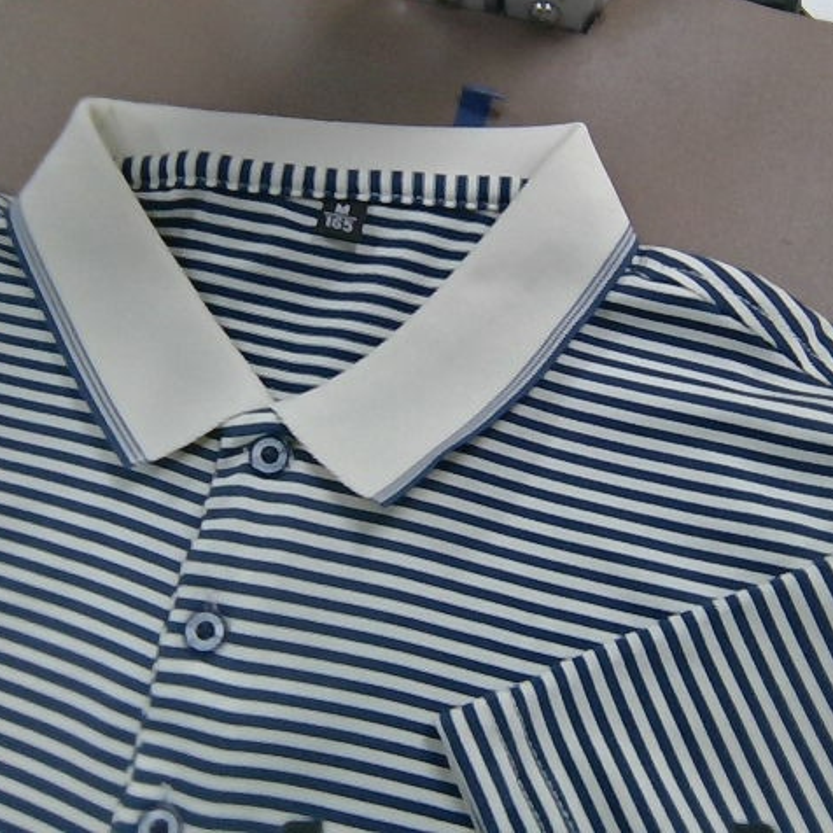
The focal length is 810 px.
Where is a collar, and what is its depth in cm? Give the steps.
Position in the image: (163, 377)
Opposite edges: (37, 289), (584, 319)
Span in the image = √((584 - 37)² + (319 - 289)²) = 548 px
True span ≈ 16.3 cm
Distance from the camera = focal length × true span / span in the image = 810 × 16.3 / 548 = 24.1 cm
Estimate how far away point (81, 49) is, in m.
0.273
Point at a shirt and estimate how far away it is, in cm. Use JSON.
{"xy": [345, 490], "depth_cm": 22.7}
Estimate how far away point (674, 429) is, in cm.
23.0
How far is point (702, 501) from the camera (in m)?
0.226
